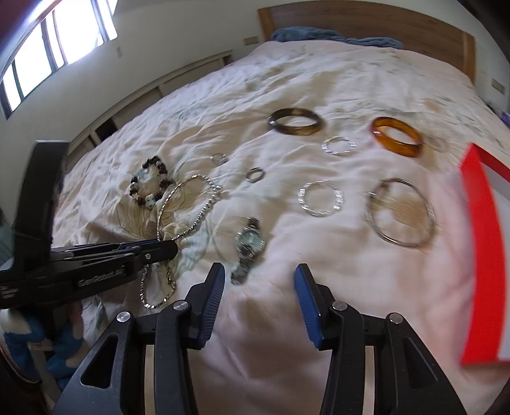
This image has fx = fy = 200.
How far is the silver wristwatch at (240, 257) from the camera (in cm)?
16.3
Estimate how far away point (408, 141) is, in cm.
17.9
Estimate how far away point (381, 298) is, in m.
0.10
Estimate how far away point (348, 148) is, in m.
0.20
